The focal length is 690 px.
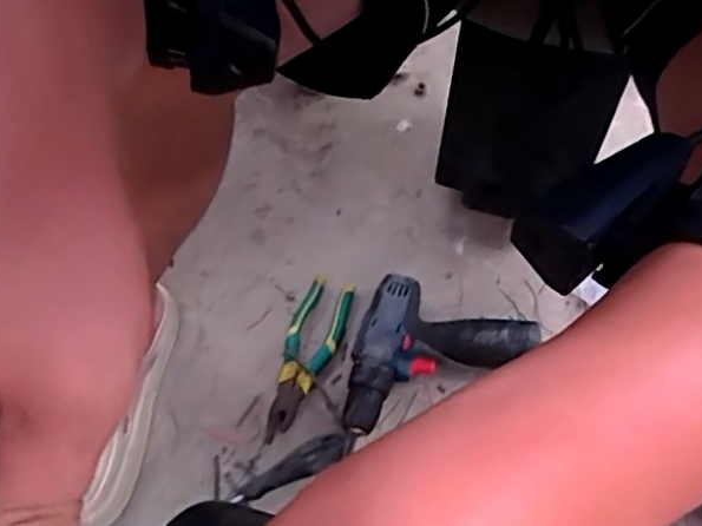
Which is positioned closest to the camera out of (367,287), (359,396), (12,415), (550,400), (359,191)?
(12,415)

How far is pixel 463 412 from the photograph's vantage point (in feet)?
0.581

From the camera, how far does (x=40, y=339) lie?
0.140m

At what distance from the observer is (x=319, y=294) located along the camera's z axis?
819 millimetres

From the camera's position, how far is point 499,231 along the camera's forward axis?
2.870 ft

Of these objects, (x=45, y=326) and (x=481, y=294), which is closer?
(x=45, y=326)

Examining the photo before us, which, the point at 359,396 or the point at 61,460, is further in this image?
the point at 359,396

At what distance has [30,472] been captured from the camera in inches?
5.80

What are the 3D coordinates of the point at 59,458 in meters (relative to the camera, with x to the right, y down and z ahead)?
(-0.063, 0.042, 0.149)

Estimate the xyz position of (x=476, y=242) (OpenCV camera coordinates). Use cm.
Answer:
(15.6, -2.6, 86.1)

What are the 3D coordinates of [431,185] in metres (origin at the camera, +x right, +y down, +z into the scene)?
(0.106, -0.102, 0.906)

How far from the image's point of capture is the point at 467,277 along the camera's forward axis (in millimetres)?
837

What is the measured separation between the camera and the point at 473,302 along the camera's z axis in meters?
0.824

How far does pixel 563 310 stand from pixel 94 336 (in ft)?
2.401

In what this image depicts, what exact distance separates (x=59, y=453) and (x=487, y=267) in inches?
28.73

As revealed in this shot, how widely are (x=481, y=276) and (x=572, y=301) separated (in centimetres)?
10.9

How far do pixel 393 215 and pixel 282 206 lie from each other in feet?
0.472

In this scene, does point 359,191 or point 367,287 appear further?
point 359,191

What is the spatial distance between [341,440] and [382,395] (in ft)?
0.212

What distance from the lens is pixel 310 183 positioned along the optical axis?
2.988ft

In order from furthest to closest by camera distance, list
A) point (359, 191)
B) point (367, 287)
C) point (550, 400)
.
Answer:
point (359, 191) → point (367, 287) → point (550, 400)

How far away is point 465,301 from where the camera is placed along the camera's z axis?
2.710 feet

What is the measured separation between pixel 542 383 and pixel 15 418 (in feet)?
0.401
